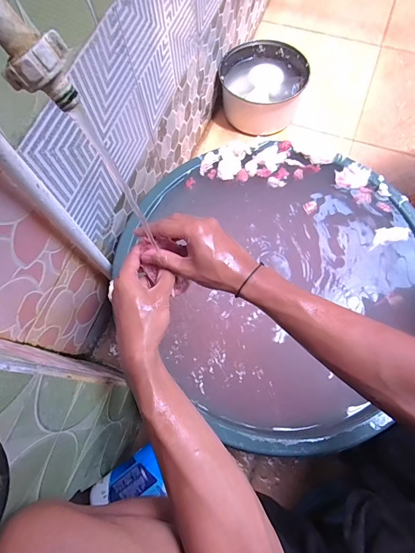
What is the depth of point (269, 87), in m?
0.899
